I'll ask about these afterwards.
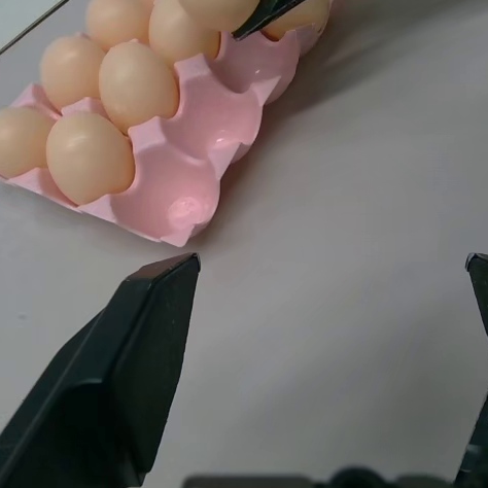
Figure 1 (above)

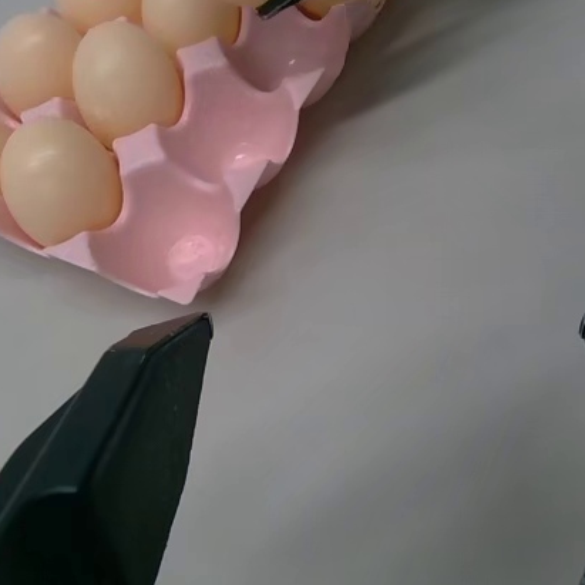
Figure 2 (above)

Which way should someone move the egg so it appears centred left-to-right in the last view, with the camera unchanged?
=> right
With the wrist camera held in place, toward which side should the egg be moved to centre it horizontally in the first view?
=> right
